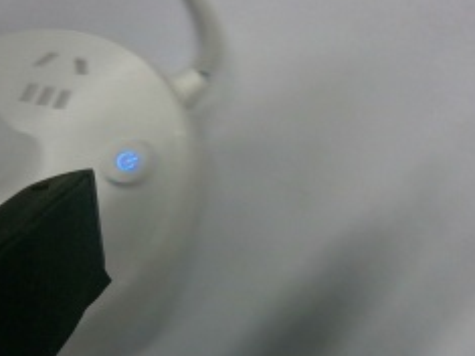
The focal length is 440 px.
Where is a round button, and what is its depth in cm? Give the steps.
Location: (128, 164)
Endpoints: (104, 161), (152, 161)
Apparent size = 152 - 104 = 48 px
Physical size ≈ 1.6 cm
Distance from the camera = focal length × physical size / apparent size = 440 × 1.6 / 48 = 14.7 cm
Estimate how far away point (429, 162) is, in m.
0.172
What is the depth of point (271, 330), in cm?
14.8
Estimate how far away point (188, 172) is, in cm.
14.6
